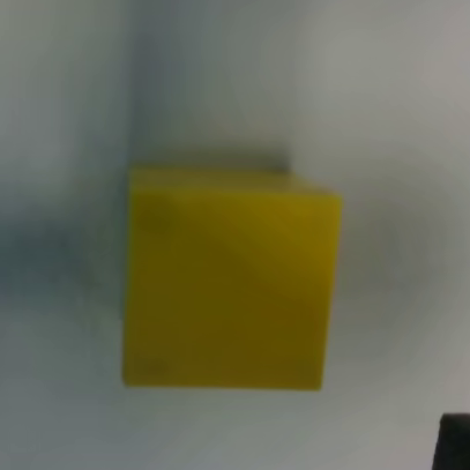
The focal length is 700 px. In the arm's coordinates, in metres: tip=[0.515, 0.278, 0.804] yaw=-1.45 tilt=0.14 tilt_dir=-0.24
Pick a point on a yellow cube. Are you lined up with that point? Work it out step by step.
Yellow cube: pixel (231, 290)
Spot straight below the gripper: (167, 402)
Offset right in the image: about 0.012 m
Offset up in the image: about 0.023 m
Image right, in the arm's axes = (cos(yaw), sin(yaw)) = (cos(-1.45), sin(-1.45)) = (0.121, -0.993)
Image up, in the arm's axes = (-sin(yaw), cos(yaw)) = (0.993, 0.121)
Move = offset right * image right + offset up * image up = 0.012 * (0.121, -0.993) + 0.023 * (0.993, 0.121) = (0.024, -0.009) m
Target = tip + move = (0.515, 0.278) + (0.024, -0.009) = (0.539, 0.269) m
Distance to move = sqrt(0.024^2 + (-0.009)^2) = 0.026 m
Lined up (within 0.02 m)? 0.026 >= 0.02, so no
